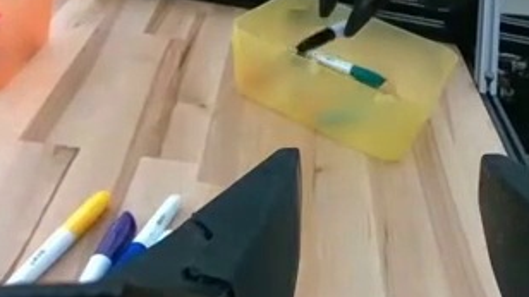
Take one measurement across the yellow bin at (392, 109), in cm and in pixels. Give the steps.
Actual span ≈ 18.2 cm
Edge pixels: (234, 32), (433, 111)
Span in the image = √((433 − 234)² + (111 − 32)²) = 214 px
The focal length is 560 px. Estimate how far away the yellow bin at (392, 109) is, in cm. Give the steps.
Distance = focal length × actual span / span in the image = 560 × 18.2 / 214 = 47.6 cm
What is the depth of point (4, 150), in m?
0.391
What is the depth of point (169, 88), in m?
0.498
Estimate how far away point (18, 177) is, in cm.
37.3
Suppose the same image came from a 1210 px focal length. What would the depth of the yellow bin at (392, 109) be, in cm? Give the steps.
Distance = focal length × actual span / span in the image = 1210 × 18.2 / 214 = 102.9 cm
